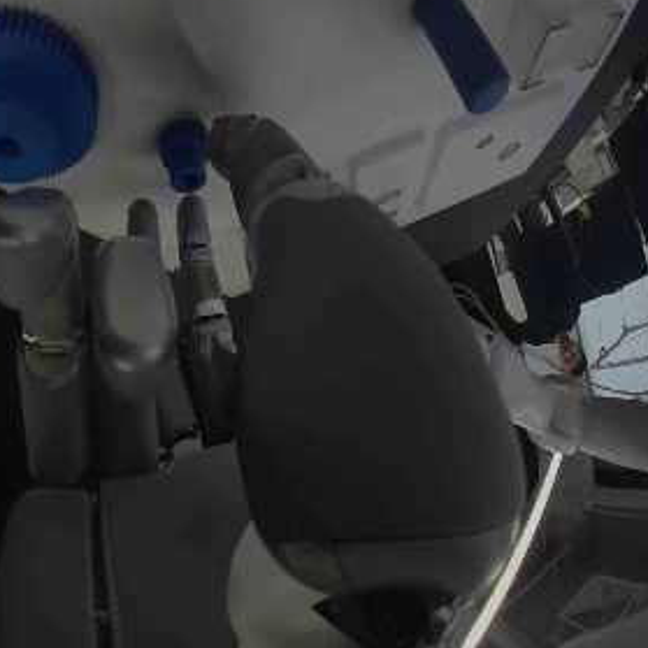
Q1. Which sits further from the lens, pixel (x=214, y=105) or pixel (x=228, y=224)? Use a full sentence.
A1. Between pixel (x=228, y=224) and pixel (x=214, y=105), the one lying at greater depth is pixel (x=228, y=224).

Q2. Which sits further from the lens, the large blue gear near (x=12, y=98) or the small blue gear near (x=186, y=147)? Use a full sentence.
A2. Between the small blue gear near (x=186, y=147) and the large blue gear near (x=12, y=98), the one lying at greater depth is the small blue gear.

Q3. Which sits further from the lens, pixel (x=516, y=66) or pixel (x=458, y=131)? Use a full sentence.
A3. Between pixel (x=458, y=131) and pixel (x=516, y=66), the one lying at greater depth is pixel (x=458, y=131).

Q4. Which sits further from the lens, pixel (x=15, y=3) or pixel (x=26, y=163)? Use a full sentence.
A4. Between pixel (x=26, y=163) and pixel (x=15, y=3), the one lying at greater depth is pixel (x=26, y=163).

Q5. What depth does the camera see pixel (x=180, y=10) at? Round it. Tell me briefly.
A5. The scene depth at pixel (x=180, y=10) is 2 inches.

